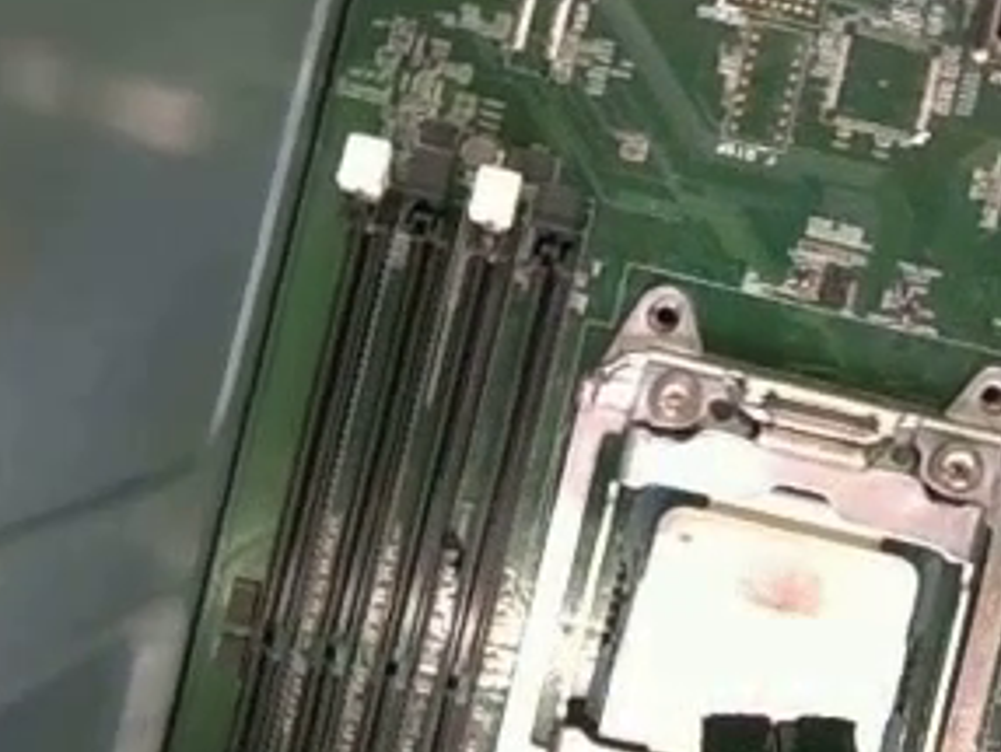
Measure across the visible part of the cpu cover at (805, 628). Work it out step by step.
Physical size ≈ 7.6 cm
Edges: (541, 569), (995, 671)
Size in the image = √((995 − 541)² + (671 − 569)²) = 465 px
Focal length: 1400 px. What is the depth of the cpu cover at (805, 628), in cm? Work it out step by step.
Depth = focal length × physical size ÷ size in the image = 1400 × 7.6 ÷ 465 = 22.9 cm
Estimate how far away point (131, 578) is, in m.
0.20
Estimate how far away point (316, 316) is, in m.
0.23
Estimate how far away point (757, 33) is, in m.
0.23
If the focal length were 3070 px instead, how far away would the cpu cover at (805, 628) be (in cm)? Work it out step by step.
Depth = focal length × physical size ÷ size in the image = 3070 × 7.6 ÷ 465 = 50.2 cm
